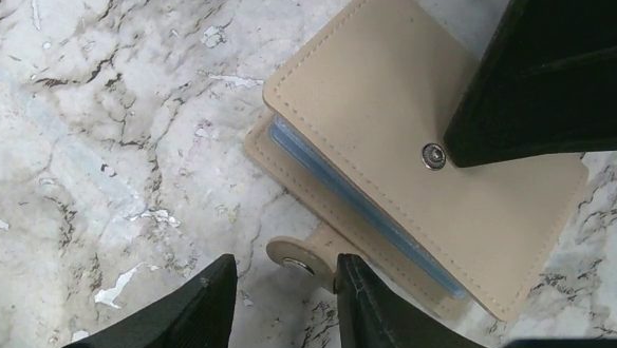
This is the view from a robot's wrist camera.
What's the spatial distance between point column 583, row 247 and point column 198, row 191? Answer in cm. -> 15.3
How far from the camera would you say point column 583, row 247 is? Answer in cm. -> 18.2
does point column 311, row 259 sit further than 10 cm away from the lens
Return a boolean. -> true
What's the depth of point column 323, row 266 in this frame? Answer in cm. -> 15.8
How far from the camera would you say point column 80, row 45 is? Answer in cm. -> 16.5
